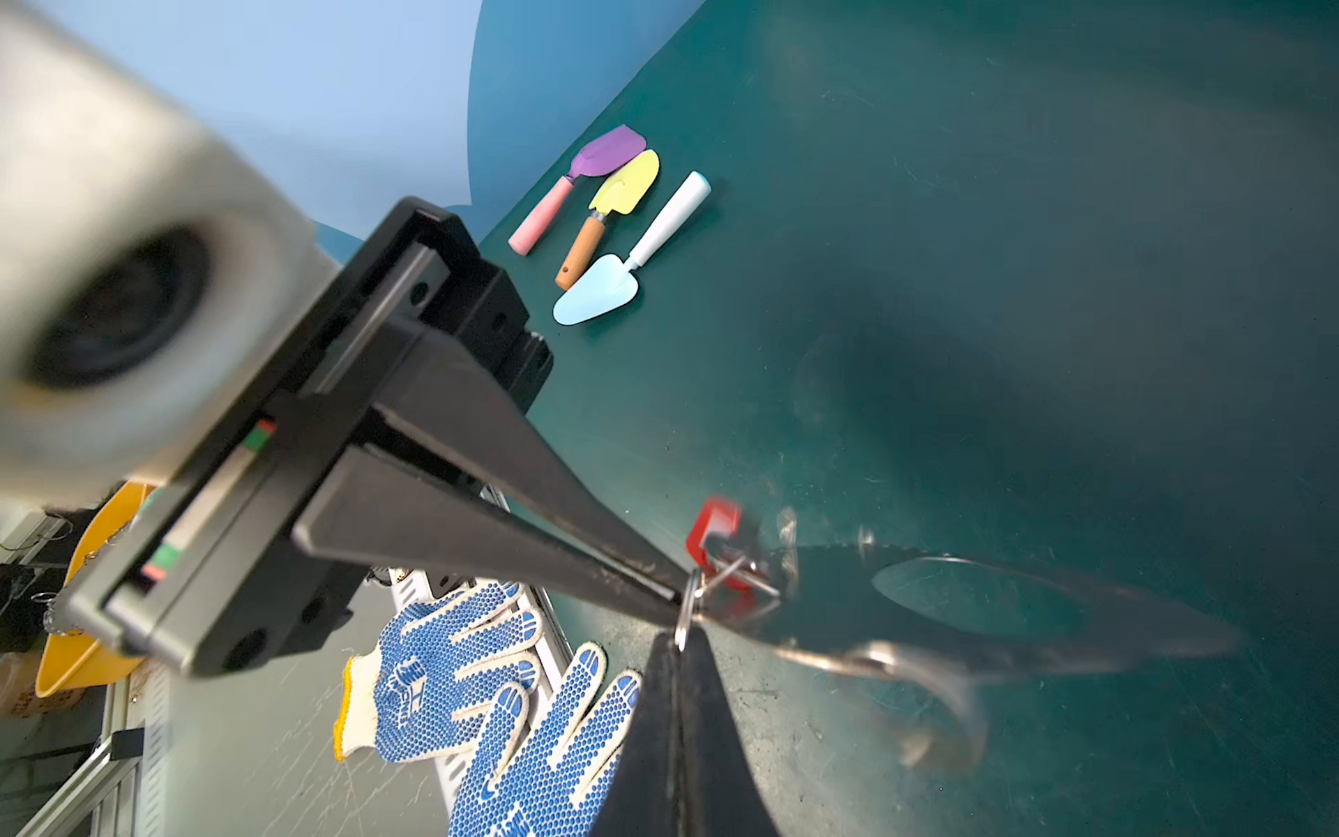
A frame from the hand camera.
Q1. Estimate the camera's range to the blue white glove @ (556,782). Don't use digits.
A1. Thirty-three centimetres.

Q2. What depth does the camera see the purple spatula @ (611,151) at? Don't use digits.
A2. Fifty-eight centimetres.

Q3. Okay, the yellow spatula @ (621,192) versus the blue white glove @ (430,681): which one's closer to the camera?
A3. The blue white glove.

